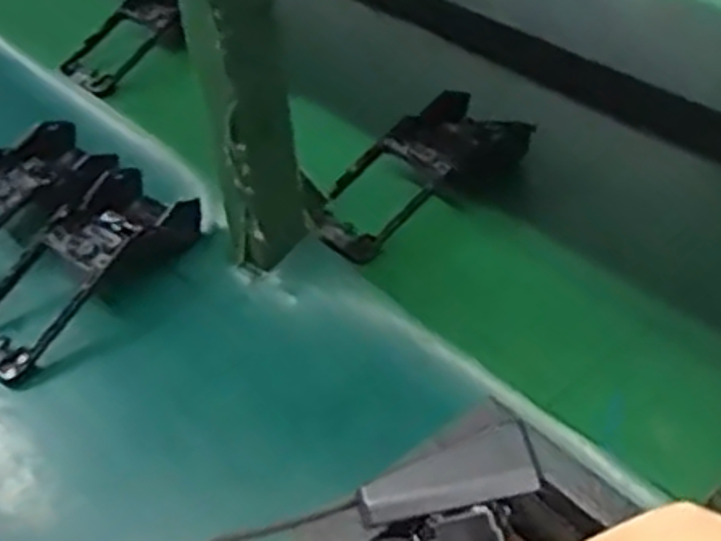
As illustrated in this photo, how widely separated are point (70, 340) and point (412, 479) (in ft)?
1.21

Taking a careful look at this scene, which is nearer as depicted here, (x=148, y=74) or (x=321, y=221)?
(x=321, y=221)

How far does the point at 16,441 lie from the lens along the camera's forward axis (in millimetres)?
648

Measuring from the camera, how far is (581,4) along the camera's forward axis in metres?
1.23

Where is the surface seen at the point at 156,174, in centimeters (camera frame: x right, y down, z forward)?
(-15.7, -7.4, 78.2)

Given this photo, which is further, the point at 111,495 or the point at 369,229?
the point at 369,229

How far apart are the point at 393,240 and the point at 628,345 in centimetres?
18.4

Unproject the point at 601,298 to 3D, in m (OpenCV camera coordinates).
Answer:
(0.161, 0.019, 0.681)

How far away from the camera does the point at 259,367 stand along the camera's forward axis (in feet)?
2.19

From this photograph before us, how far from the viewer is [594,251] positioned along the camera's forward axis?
28.31 inches

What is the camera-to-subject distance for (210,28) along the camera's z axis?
58.9cm

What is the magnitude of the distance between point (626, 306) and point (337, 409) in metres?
0.20

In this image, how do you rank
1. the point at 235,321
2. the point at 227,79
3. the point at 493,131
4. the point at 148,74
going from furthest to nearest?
the point at 148,74
the point at 493,131
the point at 235,321
the point at 227,79

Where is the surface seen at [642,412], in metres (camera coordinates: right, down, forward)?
(0.168, 0.085, 0.605)

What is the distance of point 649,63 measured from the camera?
1.22 metres

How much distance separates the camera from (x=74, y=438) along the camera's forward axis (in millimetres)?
653

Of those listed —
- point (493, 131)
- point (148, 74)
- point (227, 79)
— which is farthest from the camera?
point (148, 74)

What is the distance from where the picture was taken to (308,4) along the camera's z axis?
109.0cm

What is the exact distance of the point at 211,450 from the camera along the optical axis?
0.65 m

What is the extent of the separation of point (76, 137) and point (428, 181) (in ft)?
0.98

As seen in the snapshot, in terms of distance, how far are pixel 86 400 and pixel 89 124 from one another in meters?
0.30

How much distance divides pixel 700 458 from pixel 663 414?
40 mm

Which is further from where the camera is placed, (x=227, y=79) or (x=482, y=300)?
(x=482, y=300)
